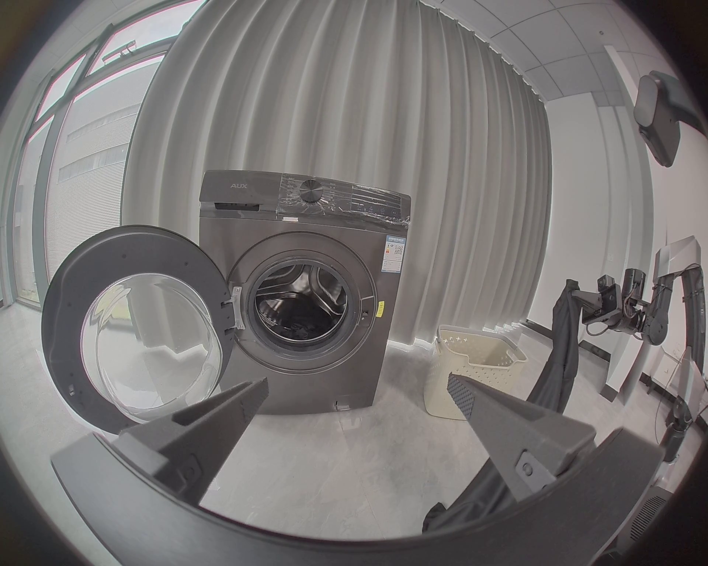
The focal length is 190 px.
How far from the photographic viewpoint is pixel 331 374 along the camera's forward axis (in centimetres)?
62.1

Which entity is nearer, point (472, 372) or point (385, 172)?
point (472, 372)

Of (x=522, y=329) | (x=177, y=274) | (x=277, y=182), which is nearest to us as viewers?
(x=177, y=274)

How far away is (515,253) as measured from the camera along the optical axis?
1370 millimetres

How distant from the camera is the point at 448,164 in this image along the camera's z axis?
0.967 m

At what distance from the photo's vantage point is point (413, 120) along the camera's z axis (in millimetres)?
828

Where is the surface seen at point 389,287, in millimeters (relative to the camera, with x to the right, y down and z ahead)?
(110, 16, 585)

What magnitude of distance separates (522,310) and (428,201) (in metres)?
1.840

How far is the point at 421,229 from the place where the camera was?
107.8 cm

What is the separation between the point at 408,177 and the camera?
920 millimetres

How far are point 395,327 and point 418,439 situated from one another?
0.731 meters

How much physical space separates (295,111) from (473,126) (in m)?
1.150

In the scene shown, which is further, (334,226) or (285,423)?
(285,423)

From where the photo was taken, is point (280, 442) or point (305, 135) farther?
point (305, 135)

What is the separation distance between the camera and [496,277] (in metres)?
1.362

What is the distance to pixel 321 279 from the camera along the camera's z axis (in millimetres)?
812

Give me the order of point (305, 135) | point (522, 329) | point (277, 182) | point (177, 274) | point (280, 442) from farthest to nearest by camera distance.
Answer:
1. point (522, 329)
2. point (305, 135)
3. point (280, 442)
4. point (277, 182)
5. point (177, 274)

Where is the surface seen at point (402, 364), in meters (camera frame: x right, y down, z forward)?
(0.292, 0.487, 1.065)

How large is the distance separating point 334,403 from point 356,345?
27.8 cm

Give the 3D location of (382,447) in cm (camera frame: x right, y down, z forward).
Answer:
(10.3, 59.3, 54.9)

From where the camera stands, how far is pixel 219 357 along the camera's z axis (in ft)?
1.081

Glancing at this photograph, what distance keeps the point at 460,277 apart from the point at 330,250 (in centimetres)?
110.4

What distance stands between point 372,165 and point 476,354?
3.513 ft
